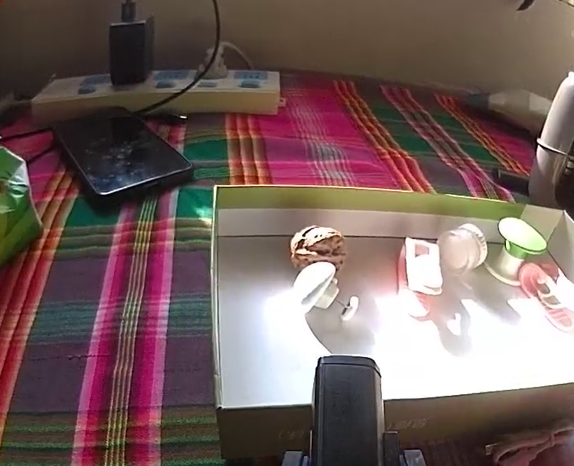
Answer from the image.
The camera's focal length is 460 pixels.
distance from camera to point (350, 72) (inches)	23
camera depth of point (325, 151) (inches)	15
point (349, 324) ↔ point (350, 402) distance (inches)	5
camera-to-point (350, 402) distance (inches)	4
